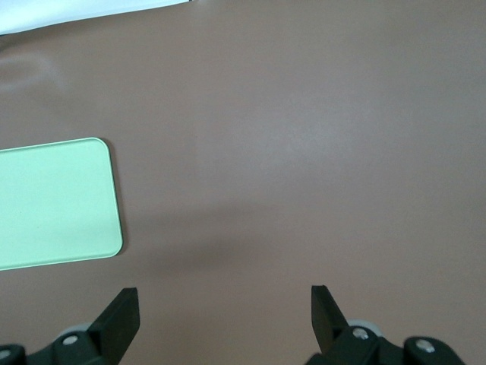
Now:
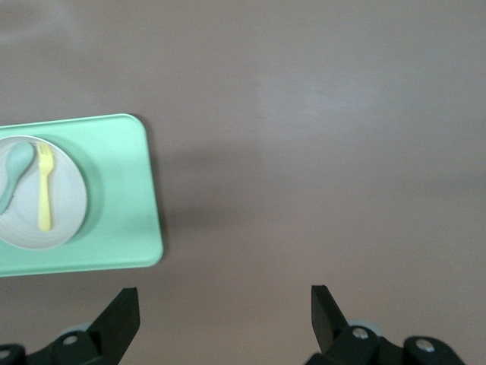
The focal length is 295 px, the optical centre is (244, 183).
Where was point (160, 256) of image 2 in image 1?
[119, 249]
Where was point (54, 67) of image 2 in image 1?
[42, 105]
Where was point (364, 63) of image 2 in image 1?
[267, 96]
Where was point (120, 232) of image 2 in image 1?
[88, 230]
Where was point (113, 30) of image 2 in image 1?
[86, 78]
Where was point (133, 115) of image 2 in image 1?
[100, 138]
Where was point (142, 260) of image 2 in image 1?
[105, 252]
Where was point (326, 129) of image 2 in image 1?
[243, 144]
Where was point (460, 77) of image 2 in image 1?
[337, 103]
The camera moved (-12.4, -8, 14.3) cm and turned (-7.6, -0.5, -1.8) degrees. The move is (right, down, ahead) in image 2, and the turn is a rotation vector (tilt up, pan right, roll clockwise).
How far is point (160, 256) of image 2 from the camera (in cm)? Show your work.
Match in image 1: (119, 249)
Lens distortion: small
Corrected for the turn = (119, 249) rotated by (7.6, 0.5, 1.8) degrees = (123, 205)
Shift in y = 205 - 256 = -51 px
Pixels from centre = 205 - 183 = 22 px
Depth = (focal length * move down - pixels from centre * move ahead) / shift = (295 * (-8) - 22 * 14.3) / (-51) = (-2360 - 314.6) / (-51) = -2674.6 / (-51) = 52.4 cm
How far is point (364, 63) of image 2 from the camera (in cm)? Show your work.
Match in image 1: (267, 96)
Lens distortion: small
Corrected for the turn = (267, 96) rotated by (7.6, 0.5, 1.8) degrees = (274, 52)
Shift in x = 274 - 364 = -90 px
Pixels from centre = 274 - 244 = 30 px
Depth = (focal length * move right - pixels from centre * move ahead) / shift = (295 * (-12.4) - 30 * 14.3) / (-90) = (-3658 - 429) / (-90) = -4087 / (-90) = 45.4 cm
